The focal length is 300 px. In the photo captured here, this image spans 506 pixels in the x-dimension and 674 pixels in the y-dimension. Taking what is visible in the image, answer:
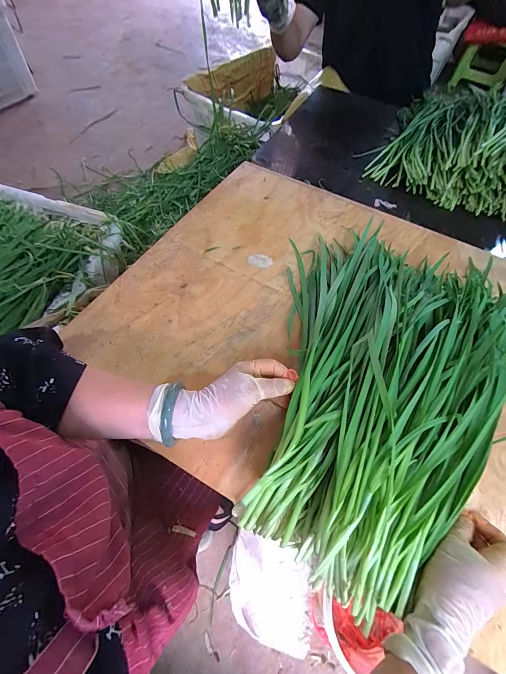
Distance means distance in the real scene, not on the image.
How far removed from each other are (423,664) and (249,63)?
200.2 centimetres

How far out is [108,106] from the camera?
5.752 feet

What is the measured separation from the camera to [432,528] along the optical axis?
28.6 cm

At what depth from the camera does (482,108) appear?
27.66 inches

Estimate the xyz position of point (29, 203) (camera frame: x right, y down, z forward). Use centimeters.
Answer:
(-57.9, -34.4, 80.0)

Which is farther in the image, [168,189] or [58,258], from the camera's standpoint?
[168,189]

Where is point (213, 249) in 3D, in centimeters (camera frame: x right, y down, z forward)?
(-7.1, -15.8, 55.0)

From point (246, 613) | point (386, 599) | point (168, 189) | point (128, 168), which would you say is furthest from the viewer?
point (128, 168)

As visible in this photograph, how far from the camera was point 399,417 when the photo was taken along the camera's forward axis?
29.4 centimetres

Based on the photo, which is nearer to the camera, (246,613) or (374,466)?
(374,466)

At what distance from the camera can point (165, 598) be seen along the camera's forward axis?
1.142ft

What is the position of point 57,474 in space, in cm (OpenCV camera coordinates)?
(-15.1, 10.8, 22.9)

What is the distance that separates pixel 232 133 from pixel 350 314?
997mm

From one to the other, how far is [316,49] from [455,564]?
2033mm

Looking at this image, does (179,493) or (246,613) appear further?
(246,613)

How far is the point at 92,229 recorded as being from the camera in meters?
0.804

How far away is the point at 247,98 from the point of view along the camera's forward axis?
156.7cm

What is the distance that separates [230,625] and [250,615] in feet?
0.207

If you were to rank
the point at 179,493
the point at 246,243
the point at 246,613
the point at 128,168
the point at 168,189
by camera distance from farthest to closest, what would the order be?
the point at 128,168, the point at 168,189, the point at 246,613, the point at 246,243, the point at 179,493

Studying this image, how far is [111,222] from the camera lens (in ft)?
2.573

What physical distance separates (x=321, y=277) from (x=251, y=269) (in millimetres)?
127

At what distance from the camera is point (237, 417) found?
304 mm

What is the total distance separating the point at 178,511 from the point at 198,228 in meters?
0.478
